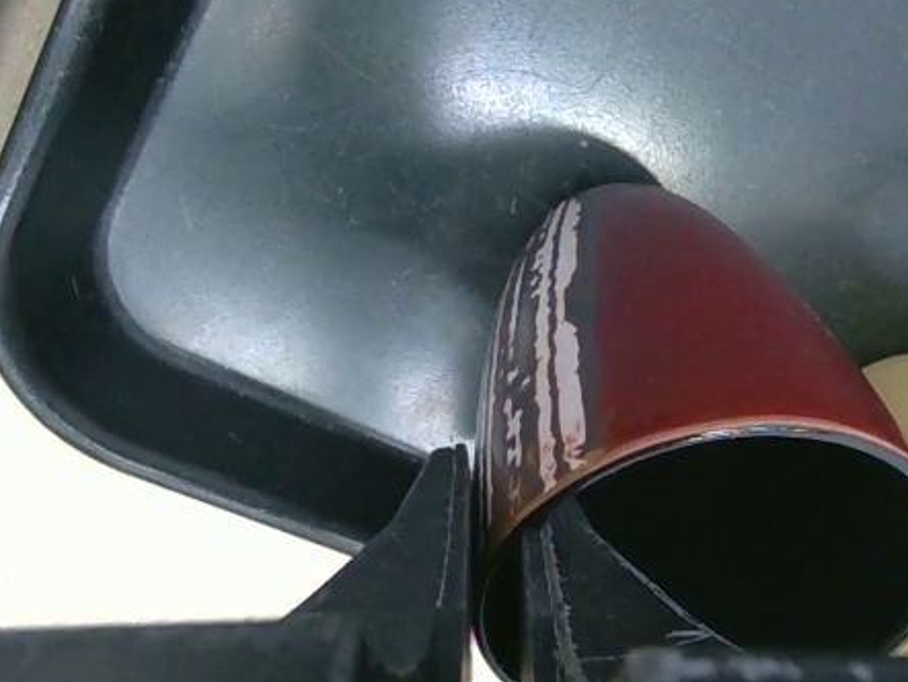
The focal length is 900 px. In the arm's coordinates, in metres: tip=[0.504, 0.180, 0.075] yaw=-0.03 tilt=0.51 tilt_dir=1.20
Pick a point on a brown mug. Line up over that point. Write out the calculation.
Brown mug: at (681, 409)
Spot straight below the gripper: (450, 396)
Offset right in the image ≈ 0.016 m
Offset up in the image ≈ 0.033 m
Image right, in the arm's axes = (cos(yaw), sin(yaw)) = (cos(-0.03), sin(-0.03)) = (1.000, -0.030)
Image up, in the arm's axes = (-sin(yaw), cos(yaw)) = (0.030, 1.000)
Move = offset right × image right + offset up × image up = 0.016 × (1.000, -0.030) + 0.033 × (0.030, 1.000) = (0.017, 0.033) m
New position = tip + move = (0.504, 0.180) + (0.017, 0.033) = (0.521, 0.213) m
Distance to move = √(0.017² + 0.033²) = 0.037 m
Lined up already (within 0.02 m)? 0.037 ≥ 0.02, so no
